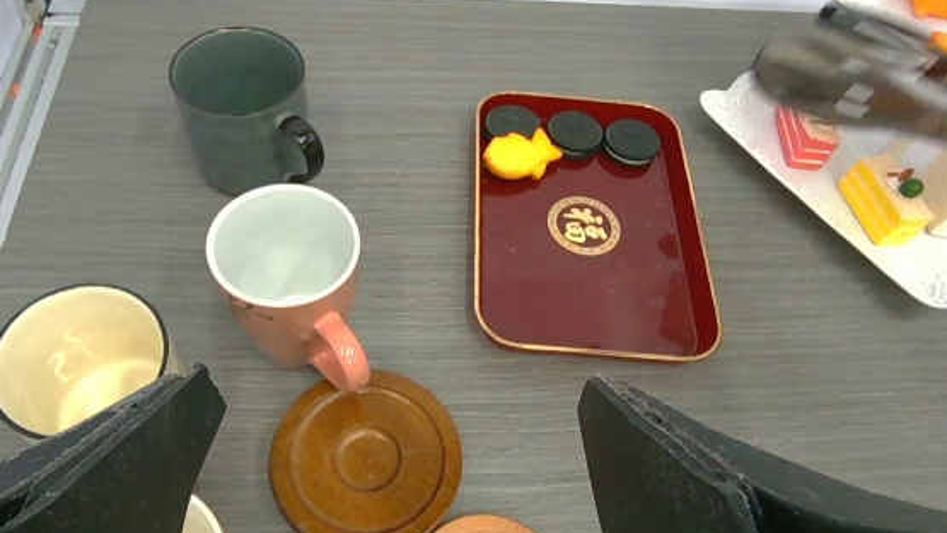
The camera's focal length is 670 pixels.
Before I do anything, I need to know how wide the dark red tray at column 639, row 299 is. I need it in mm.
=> 166
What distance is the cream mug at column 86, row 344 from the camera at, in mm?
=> 376
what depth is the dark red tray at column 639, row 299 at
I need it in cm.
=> 47.3
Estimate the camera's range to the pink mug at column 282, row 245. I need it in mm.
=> 406
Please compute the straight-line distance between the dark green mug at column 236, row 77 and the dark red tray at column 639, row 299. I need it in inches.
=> 13.1
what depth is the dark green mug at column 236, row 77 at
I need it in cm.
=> 48.8
